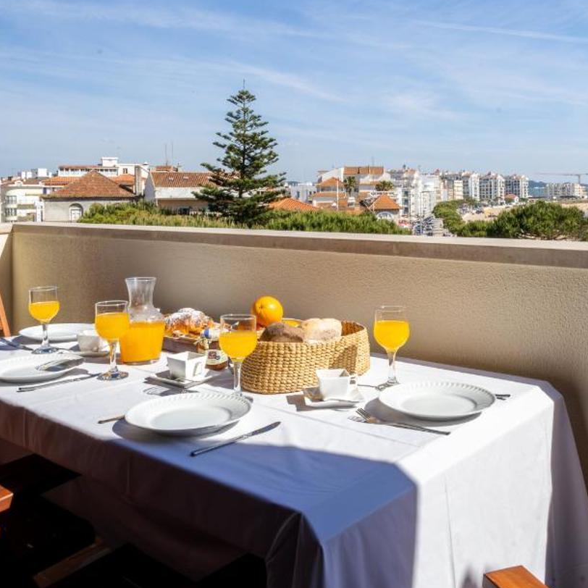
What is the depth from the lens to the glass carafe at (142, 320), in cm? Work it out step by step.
Edges: (147, 276), (140, 364)
True size across the view: about 21.7 cm
Size in the image = sqrt((147 - 140)^2 + (364 - 276)^2) = 88 px
Focal length: about 650 px
Distance = focal length * true size / size in the image = 650 * 21.7 / 88 = 160.3 cm
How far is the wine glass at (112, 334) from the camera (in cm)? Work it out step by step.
Edges: (111, 300), (111, 380)
True size across the view: about 18.7 cm
Size in the image = 380 - 300 = 80 px
Distance = focal length * true size / size in the image = 650 * 18.7 / 80 = 151.9 cm
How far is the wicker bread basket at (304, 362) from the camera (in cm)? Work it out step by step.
Edges: (242, 370), (369, 349)
True size across the view: about 28.0 cm
Size in the image = sqrt((369 - 242)^2 + (370 - 349)^2) = 129 px
Distance = focal length * true size / size in the image = 650 * 28.0 / 129 = 141.1 cm
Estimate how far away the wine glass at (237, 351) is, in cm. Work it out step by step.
Edges: (240, 315), (235, 392)
True size across the view: about 16.2 cm
Size in the image = sqrt((240 - 235)^2 + (392 - 315)^2) = 77 px
Distance = focal length * true size / size in the image = 650 * 16.2 / 77 = 136.8 cm
